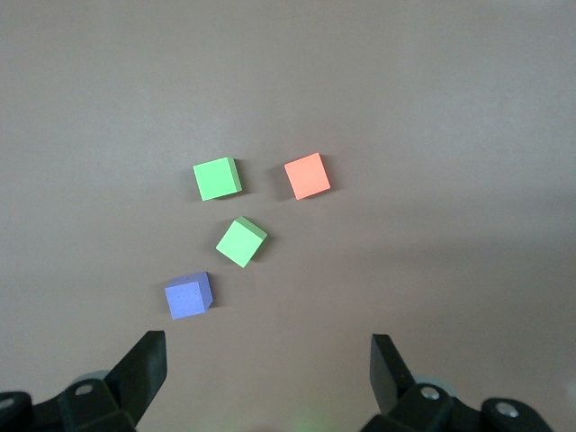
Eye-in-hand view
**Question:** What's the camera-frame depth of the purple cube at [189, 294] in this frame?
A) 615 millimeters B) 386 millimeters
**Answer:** A)

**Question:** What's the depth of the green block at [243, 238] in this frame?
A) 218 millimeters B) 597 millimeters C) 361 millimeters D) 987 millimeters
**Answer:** B)

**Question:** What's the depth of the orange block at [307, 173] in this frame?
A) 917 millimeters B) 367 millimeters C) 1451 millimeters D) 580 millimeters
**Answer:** D)

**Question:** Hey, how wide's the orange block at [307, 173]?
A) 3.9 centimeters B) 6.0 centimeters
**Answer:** B)

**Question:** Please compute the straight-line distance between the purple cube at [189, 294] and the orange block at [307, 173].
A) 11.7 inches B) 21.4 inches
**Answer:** A)

